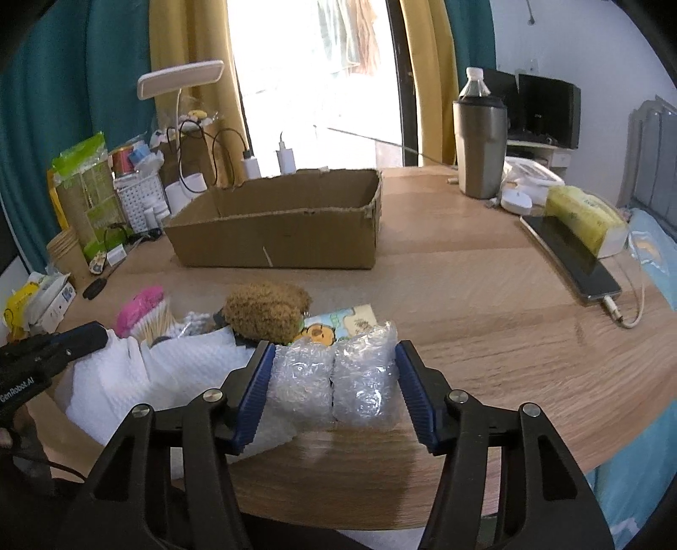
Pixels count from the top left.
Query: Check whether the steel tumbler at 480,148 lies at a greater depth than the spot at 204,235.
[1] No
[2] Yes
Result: 2
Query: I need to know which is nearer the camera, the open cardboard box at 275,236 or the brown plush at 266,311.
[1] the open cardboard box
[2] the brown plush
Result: 2
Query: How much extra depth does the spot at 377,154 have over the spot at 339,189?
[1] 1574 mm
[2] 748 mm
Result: 1
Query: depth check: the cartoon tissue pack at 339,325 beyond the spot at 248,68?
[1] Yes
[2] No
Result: 2
